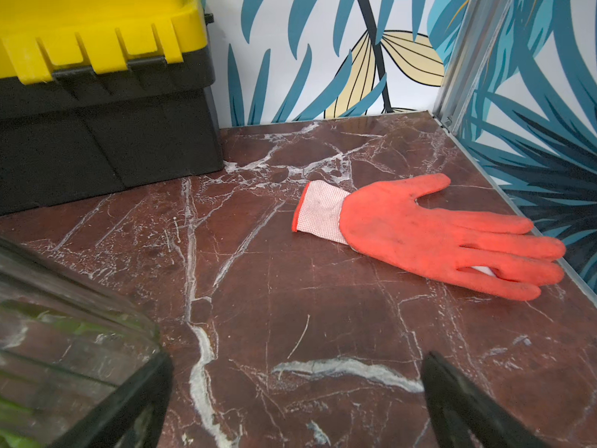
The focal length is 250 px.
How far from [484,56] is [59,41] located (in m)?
0.490

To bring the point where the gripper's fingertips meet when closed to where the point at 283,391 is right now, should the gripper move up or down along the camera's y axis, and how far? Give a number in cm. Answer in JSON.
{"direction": "down", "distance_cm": 5.7}

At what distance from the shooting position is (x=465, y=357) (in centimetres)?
18.2

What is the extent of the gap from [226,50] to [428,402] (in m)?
0.424

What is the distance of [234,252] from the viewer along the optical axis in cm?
24.5

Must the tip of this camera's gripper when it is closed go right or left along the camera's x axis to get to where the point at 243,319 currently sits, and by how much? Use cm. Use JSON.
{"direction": "left", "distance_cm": 4.4}

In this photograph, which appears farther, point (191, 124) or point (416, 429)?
point (191, 124)

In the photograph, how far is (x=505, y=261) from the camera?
0.675 feet

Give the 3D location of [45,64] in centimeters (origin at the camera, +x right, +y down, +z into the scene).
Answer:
(-19.3, -11.3, 18.7)

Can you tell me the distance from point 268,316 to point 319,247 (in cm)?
7.8

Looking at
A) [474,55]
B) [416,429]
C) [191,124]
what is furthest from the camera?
[474,55]

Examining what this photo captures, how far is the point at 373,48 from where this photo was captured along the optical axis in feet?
1.228

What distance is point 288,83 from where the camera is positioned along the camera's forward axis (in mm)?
397

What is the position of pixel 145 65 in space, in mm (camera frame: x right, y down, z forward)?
(-126, -121, 203)

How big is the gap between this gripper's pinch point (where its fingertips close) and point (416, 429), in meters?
0.118

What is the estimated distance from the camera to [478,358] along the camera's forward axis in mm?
181

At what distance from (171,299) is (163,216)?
0.101 metres

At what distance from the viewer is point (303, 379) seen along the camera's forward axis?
0.579 feet

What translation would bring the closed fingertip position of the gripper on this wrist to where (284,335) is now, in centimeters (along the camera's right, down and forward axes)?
(-1.0, 3.1, 9.9)

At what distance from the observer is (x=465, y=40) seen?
0.360m

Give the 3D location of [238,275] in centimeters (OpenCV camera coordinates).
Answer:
(-5.5, 4.4, 22.9)

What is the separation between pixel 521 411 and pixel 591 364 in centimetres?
6.6

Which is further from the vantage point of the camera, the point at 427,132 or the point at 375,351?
the point at 427,132

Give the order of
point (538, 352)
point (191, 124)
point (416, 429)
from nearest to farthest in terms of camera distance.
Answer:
point (416, 429), point (538, 352), point (191, 124)

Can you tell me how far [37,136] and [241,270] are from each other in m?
0.222

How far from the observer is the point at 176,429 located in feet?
0.525

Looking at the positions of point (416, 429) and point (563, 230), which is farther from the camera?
point (563, 230)
